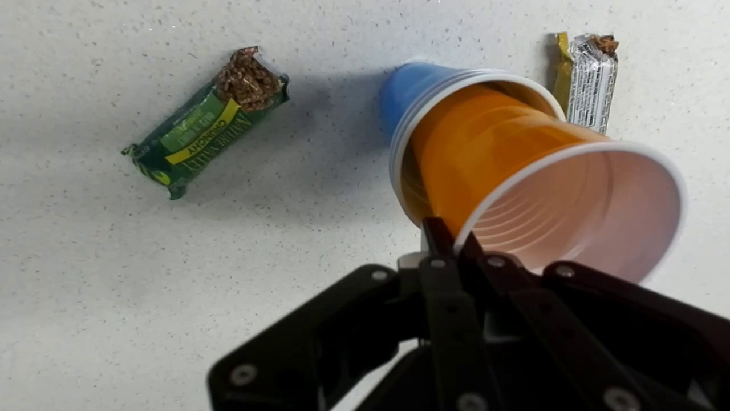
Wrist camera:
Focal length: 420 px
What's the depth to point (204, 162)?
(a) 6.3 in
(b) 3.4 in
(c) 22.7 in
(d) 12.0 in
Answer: d
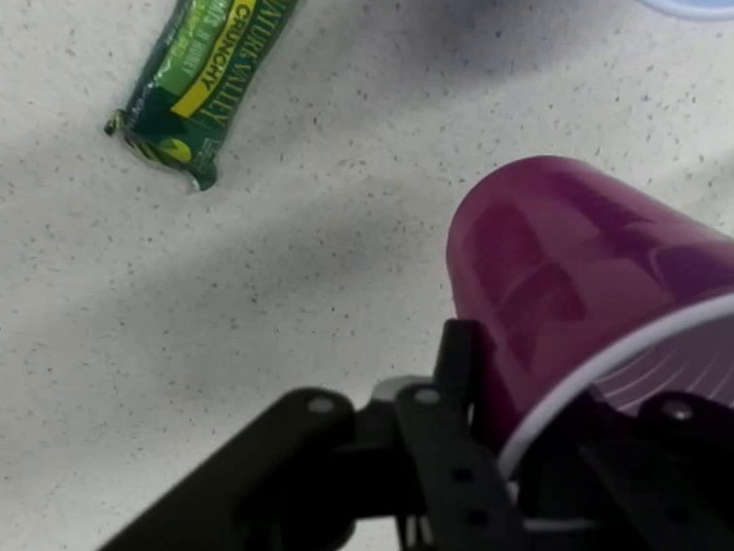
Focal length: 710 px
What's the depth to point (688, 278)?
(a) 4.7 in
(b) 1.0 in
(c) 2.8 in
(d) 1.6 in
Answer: a
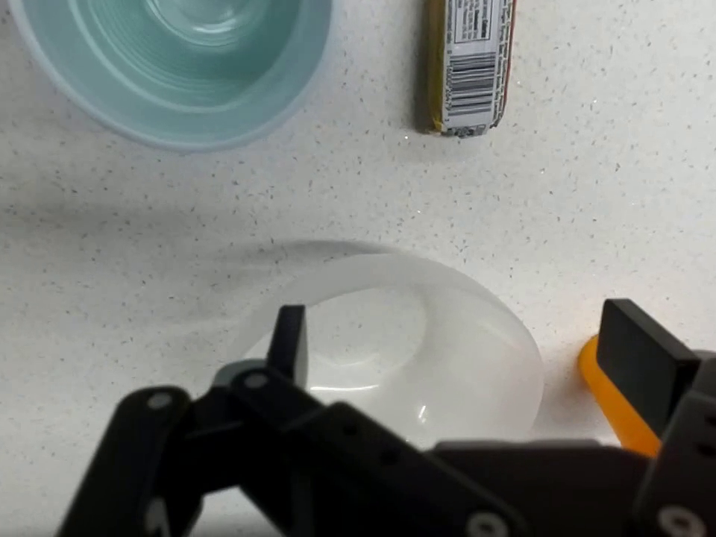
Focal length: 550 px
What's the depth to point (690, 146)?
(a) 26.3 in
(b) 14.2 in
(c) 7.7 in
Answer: b
